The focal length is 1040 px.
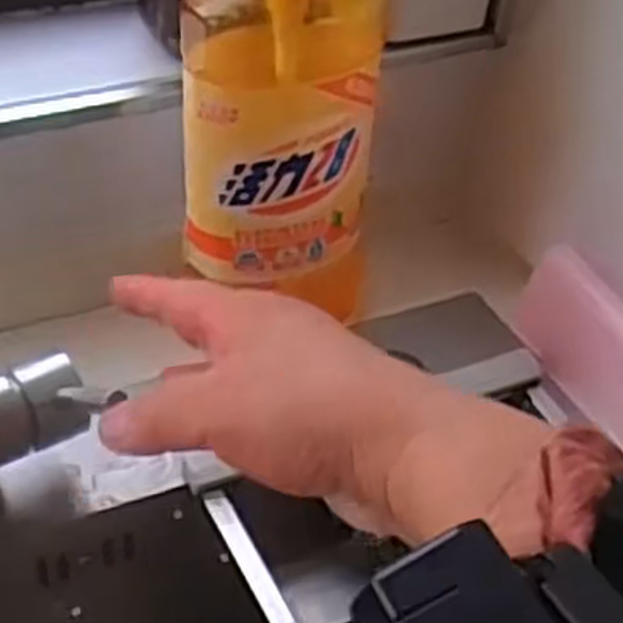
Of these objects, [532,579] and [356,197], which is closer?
[532,579]

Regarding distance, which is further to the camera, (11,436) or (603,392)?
(603,392)

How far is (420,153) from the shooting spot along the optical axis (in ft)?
2.23

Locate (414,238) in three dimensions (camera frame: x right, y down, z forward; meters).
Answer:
(0.068, -0.048, 0.693)

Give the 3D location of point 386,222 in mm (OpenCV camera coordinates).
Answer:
(50, -60, 700)

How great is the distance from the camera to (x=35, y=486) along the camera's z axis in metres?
0.49

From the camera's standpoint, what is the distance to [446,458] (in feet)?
0.87

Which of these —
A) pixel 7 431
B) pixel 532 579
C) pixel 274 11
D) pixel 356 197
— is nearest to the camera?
pixel 532 579

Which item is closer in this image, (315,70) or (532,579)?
(532,579)

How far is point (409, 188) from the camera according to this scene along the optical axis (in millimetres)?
689

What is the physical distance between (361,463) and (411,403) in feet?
0.07

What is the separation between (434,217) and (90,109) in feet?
0.79

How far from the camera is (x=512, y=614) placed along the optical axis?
0.22m

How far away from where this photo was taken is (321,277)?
0.59m

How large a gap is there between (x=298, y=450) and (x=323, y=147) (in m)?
0.24

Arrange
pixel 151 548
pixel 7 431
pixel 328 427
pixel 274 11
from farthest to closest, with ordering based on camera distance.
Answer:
pixel 151 548
pixel 274 11
pixel 7 431
pixel 328 427

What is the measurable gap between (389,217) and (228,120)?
0.24m

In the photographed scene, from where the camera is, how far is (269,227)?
51.2 cm

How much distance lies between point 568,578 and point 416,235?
1.562 ft

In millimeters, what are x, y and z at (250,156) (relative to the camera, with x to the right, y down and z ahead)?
(-29, -73, 490)

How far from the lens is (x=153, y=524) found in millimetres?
653

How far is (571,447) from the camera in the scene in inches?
9.97
